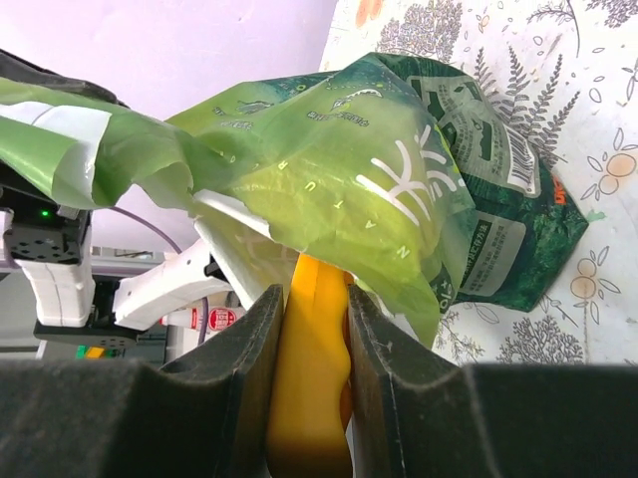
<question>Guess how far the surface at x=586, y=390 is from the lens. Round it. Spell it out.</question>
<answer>Three centimetres.</answer>
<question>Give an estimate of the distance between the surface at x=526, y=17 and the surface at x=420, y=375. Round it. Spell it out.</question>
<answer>Twenty-seven centimetres.</answer>
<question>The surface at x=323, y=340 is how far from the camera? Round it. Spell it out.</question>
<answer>Eleven centimetres.</answer>
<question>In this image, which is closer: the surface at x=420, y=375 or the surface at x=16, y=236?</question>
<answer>The surface at x=420, y=375.</answer>
